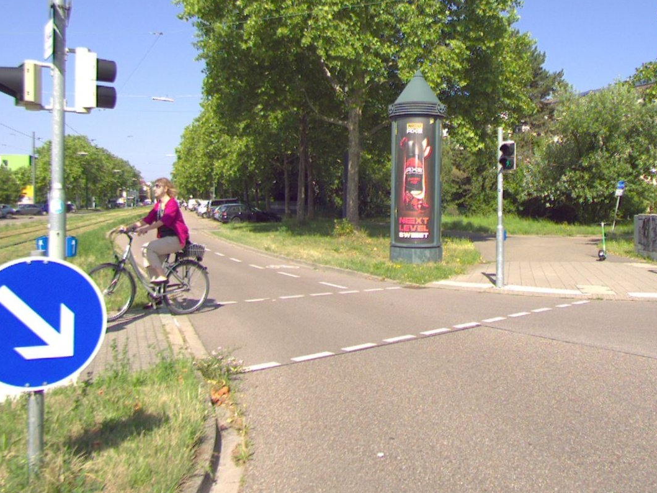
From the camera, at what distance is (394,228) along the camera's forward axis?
57.2ft

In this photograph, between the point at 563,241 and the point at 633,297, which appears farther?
the point at 563,241

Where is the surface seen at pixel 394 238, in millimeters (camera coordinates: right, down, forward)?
(1918, -238, 17468)

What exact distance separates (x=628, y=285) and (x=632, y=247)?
10573 millimetres

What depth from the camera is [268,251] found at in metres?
20.1

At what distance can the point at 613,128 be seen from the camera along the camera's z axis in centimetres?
3617

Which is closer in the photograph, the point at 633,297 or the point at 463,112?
the point at 633,297

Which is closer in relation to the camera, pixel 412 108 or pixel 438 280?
pixel 438 280

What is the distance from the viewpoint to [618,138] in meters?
35.8

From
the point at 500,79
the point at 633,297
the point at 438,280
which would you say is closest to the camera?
the point at 633,297

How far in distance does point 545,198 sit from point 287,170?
1151 inches

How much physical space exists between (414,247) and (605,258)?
6.46 m

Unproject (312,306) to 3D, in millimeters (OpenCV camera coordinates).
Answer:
(-226, 881, 9594)

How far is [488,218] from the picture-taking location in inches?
1420

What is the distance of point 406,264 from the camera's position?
15.4m

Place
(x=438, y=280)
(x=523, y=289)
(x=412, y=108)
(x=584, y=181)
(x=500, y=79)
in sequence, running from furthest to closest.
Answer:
(x=584, y=181) → (x=500, y=79) → (x=412, y=108) → (x=438, y=280) → (x=523, y=289)

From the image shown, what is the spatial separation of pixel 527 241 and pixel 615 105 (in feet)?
47.6

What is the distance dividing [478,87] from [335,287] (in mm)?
13421

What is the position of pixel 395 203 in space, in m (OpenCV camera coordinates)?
(1.93, -1.17, 17.39)

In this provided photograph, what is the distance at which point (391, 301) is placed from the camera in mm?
10192

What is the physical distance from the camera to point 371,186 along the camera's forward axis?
2076 inches

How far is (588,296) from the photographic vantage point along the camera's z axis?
36.3 feet

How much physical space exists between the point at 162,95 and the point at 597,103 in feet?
90.0
